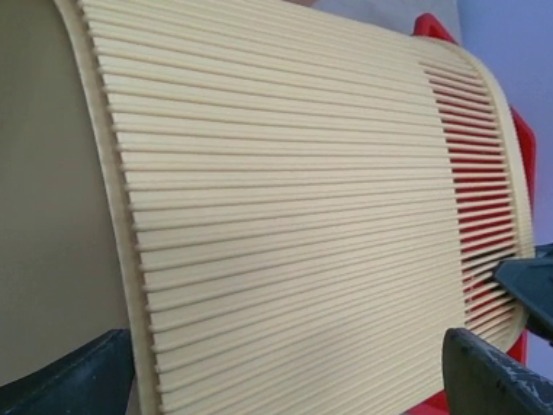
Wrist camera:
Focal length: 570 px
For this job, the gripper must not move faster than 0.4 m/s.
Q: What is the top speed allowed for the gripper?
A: The gripper may move at up to 0.4 m/s.
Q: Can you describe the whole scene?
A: A cream-coloured object with many parallel ridges fills most of the view, with something red behind its right end. Dark finger-like parts reach in at the lower corners and the right edge. There is a plain grey-brown area on the left and a bluish area at the upper right.
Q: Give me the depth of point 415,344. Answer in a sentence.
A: The camera sees point 415,344 at a depth of 247 mm.
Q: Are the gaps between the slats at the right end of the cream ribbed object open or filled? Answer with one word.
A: Open
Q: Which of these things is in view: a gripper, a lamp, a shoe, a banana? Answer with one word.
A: Gripper
